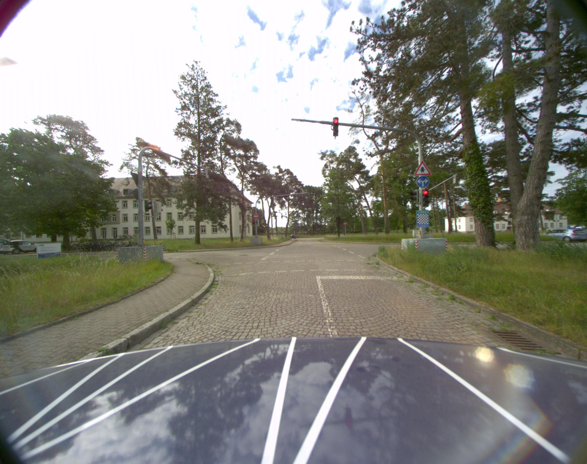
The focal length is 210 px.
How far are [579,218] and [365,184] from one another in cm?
8475

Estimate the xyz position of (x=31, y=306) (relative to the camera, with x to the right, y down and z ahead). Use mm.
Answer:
(-5112, 1392, 3997)

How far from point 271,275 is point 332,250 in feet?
37.2

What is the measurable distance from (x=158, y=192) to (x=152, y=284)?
46.1 metres

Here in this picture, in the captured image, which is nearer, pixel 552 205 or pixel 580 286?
pixel 580 286

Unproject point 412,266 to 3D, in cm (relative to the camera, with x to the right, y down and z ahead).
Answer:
(454, 124, 796)

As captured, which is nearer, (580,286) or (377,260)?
(580,286)

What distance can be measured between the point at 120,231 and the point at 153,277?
60.6m

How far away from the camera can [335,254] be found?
15436 millimetres

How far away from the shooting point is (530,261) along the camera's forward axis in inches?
286

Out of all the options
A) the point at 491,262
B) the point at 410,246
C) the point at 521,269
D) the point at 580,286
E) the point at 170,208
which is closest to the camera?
the point at 580,286

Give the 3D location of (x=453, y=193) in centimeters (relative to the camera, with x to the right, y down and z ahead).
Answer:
(4319, -1098, 5588)

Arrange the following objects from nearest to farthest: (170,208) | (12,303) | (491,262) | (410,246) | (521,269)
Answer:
(12,303) → (521,269) → (491,262) → (410,246) → (170,208)

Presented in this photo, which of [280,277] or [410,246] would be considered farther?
[410,246]

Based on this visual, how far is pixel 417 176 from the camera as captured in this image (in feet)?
33.0

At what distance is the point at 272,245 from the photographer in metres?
28.6

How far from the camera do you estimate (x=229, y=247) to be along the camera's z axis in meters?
24.0

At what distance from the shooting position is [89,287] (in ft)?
17.1

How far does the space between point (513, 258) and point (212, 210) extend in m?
23.7

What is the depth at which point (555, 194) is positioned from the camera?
73.1 meters

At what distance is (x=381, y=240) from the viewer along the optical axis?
29.5m

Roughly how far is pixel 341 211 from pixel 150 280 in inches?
1337

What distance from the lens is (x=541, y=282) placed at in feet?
17.7
